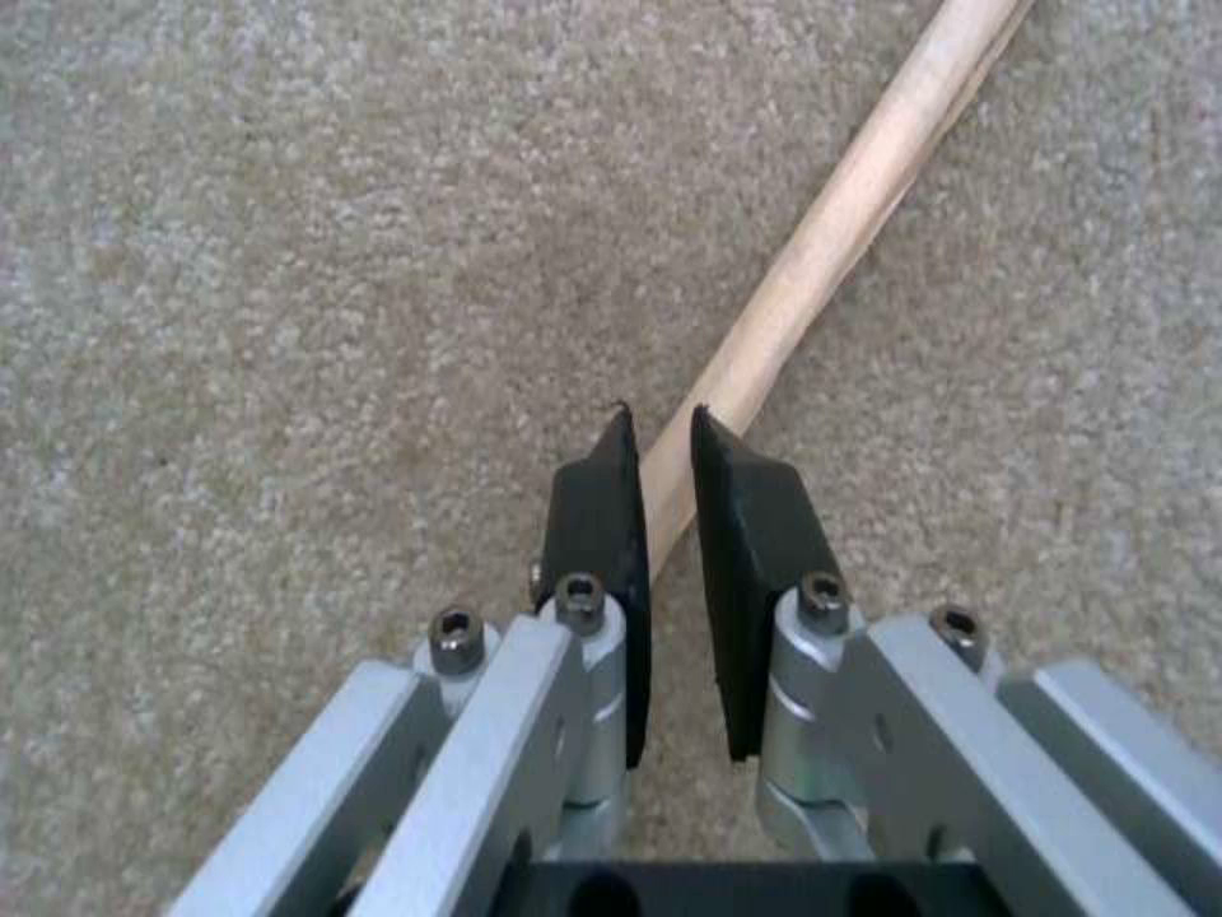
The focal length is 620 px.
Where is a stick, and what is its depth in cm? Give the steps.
Position in the image: (943, 68)
Opposite edges: (782, 249), (838, 286)
Size in pixels = √((838 - 782)² + (286 - 249)²) = 67 px
Real size ≈ 1.4 cm
Depth = focal length · real size / size in pixels = 620 · 1.4 / 67 = 13.0 cm
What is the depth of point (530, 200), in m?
0.15
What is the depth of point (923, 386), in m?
0.14
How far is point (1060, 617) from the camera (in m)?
0.13
